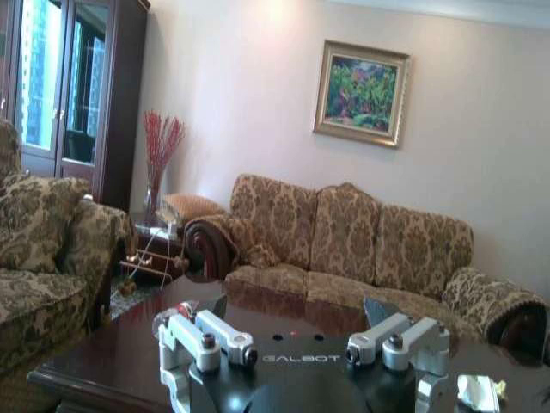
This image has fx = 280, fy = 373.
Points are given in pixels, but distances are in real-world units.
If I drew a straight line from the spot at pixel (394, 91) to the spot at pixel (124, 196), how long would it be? 2.70 m.
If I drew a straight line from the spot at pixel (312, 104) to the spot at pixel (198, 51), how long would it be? 1.20 m.
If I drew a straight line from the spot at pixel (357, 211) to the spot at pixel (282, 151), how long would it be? 0.83 m.
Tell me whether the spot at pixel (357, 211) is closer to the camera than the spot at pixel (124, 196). Yes.
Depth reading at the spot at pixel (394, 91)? 2.53 m.
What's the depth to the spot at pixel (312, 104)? 2.64 m.
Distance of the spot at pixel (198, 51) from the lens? 2.75 m.
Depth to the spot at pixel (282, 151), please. 2.68 m.
